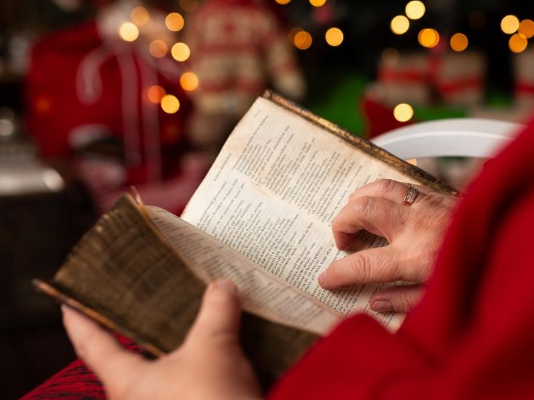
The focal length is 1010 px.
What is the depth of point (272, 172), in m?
0.693
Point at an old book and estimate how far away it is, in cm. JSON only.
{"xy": [239, 241], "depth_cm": 66.6}
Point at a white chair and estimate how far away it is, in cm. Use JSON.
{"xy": [449, 138], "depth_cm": 80.2}
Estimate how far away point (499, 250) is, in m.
0.466
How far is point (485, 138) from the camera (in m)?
0.792
